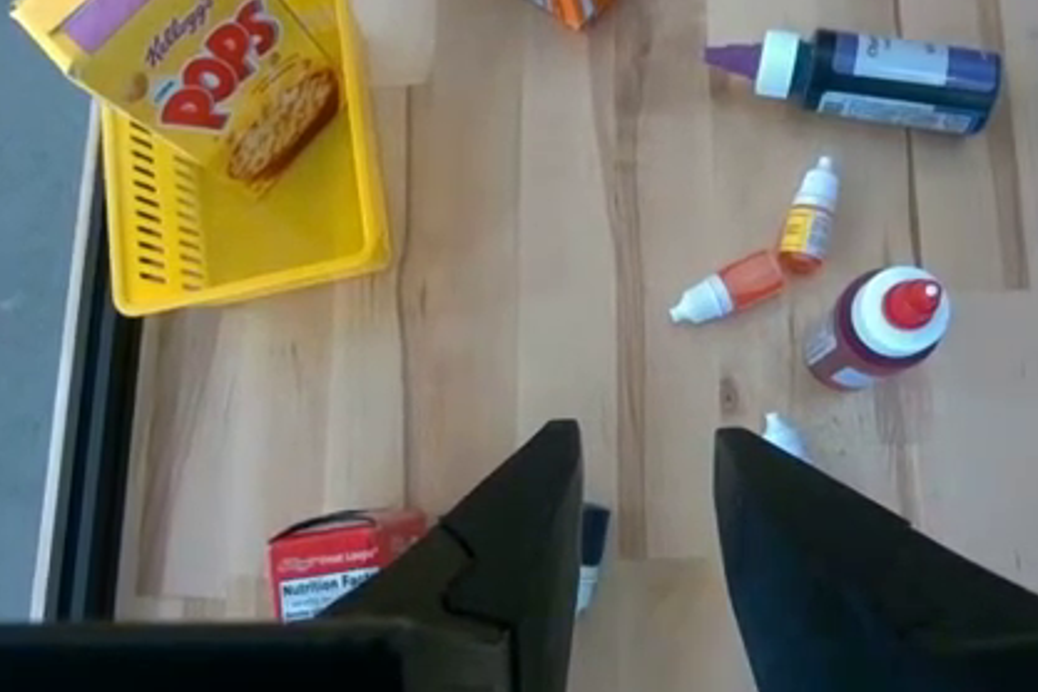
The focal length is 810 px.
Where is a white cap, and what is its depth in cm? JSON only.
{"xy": [780, 46], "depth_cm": 34.0}
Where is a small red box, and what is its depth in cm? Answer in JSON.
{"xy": [332, 548], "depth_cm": 27.9}
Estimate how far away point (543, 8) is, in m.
0.39
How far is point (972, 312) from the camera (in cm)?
33.9
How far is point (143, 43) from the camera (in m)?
0.28
